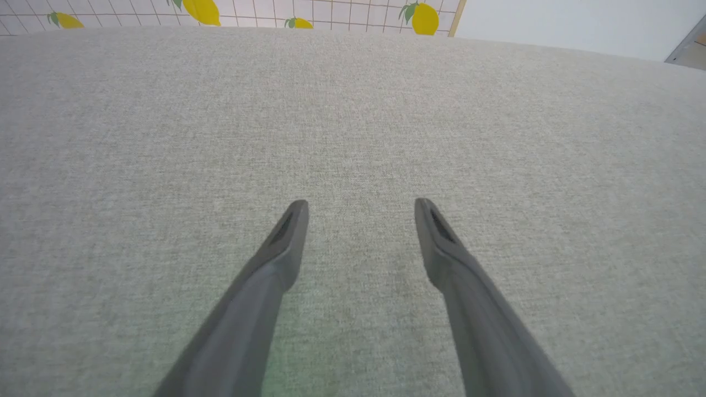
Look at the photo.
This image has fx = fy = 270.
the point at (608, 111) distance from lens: 22.4 cm.
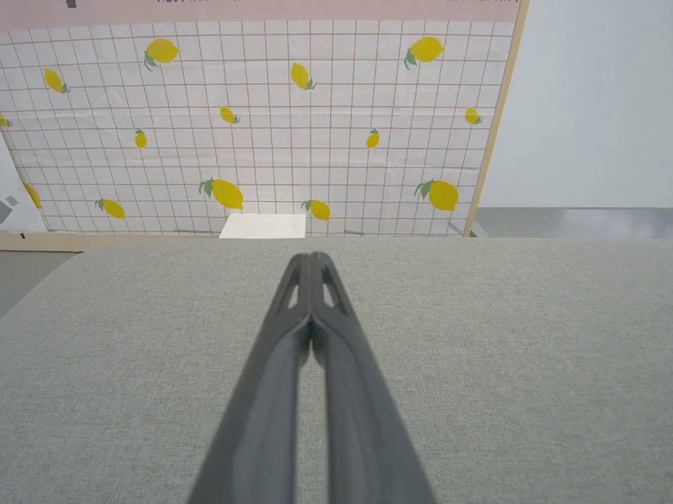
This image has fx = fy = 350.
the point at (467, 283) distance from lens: 37.6 cm.
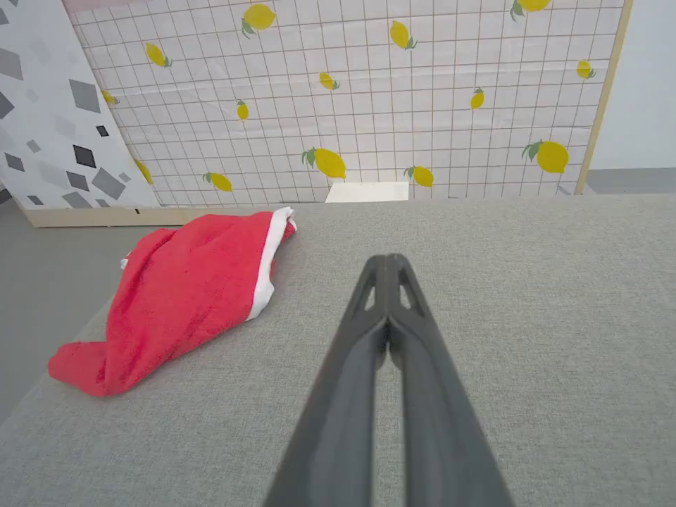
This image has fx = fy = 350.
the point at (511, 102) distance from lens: 76.1 cm.
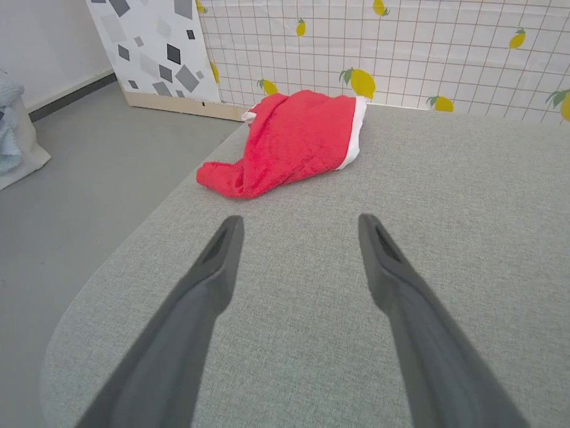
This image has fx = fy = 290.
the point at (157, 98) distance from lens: 132.0 cm.
